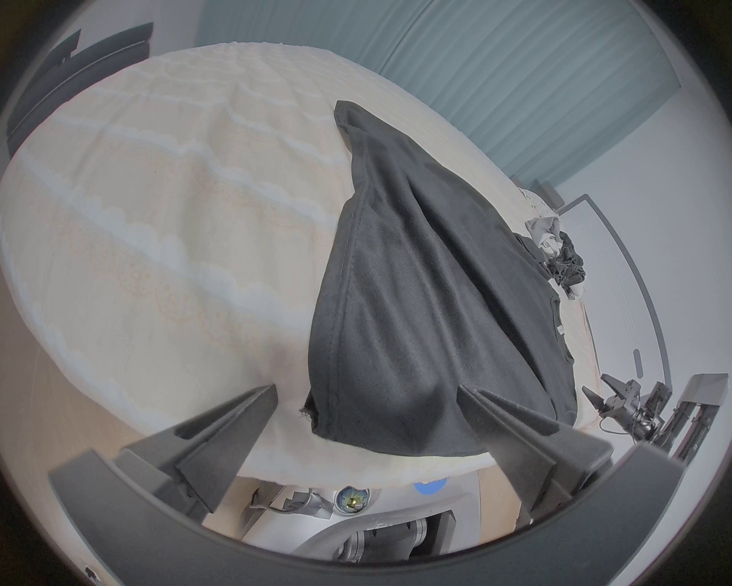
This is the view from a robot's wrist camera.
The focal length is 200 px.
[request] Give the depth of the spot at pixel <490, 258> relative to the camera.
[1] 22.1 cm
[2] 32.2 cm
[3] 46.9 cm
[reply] [1]
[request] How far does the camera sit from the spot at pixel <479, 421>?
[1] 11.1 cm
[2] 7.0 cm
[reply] [2]
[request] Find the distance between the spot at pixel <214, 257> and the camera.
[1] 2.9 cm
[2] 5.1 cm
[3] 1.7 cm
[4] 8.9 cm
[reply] [4]
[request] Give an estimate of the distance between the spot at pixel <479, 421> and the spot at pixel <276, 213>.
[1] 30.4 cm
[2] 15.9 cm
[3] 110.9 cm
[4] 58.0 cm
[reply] [2]
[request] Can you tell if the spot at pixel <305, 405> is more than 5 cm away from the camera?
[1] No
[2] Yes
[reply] [2]
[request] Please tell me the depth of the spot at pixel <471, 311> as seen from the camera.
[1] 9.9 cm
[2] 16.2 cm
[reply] [2]
